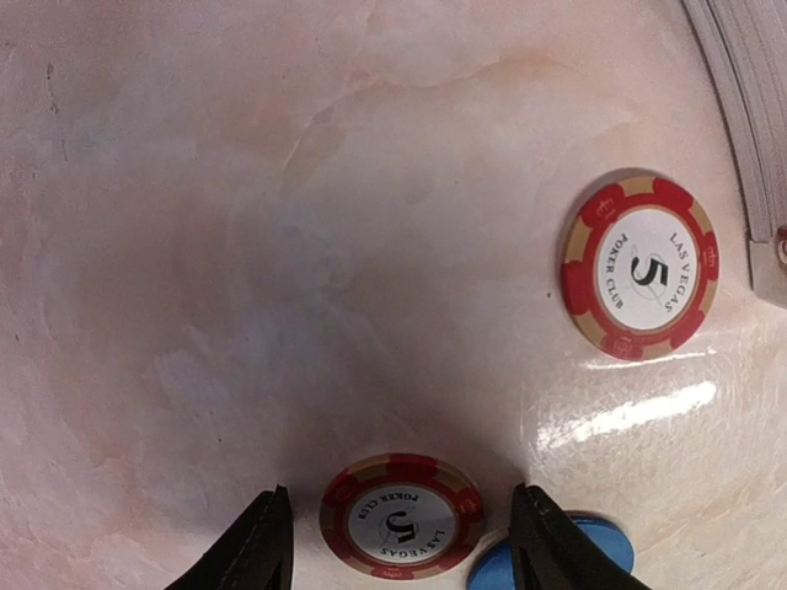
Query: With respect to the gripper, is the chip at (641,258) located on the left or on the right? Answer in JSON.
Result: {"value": "right"}
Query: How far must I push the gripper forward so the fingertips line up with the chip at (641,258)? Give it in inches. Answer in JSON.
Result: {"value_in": 0.5}
